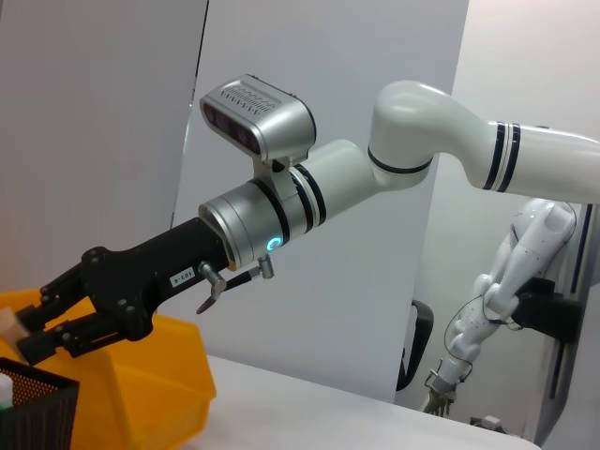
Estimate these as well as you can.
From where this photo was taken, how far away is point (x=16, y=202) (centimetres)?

59.6 centimetres

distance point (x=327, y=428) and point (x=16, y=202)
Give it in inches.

16.8 inches

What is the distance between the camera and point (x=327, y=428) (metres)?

0.676 metres

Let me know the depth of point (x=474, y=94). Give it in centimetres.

236.4 centimetres

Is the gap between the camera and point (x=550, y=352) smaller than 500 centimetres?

Yep

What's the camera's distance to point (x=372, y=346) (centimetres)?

85.5 centimetres

